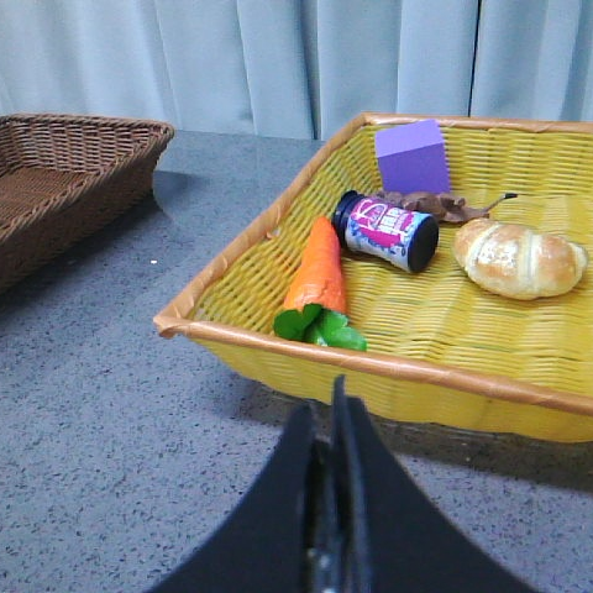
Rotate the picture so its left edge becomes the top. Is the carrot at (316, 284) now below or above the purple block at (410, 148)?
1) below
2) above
2)
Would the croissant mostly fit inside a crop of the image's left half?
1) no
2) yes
1)
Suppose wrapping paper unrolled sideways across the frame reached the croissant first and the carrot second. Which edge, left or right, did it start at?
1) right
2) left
1)
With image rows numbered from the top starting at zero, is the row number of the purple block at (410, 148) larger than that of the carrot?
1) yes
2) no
2)
